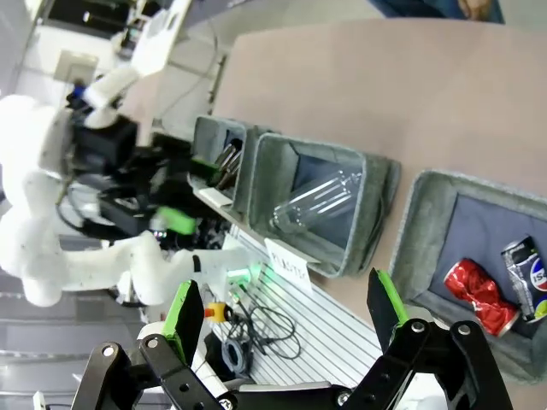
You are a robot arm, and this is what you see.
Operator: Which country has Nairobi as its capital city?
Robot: Nairobi is the capital of Kenya.
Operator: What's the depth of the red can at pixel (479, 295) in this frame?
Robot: Approximately 14.0 inches
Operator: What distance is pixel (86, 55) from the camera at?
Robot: Approximately 175.7 inches
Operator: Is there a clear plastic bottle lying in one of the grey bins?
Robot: Yes, a clear bottle is lying in the middle grey bin.
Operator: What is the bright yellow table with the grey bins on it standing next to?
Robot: The table isn't bright yellow but a pinkish tan, and a white robot arm is beside it.
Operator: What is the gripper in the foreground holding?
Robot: It isn't holding anything; its fingers are open with nothing between them.
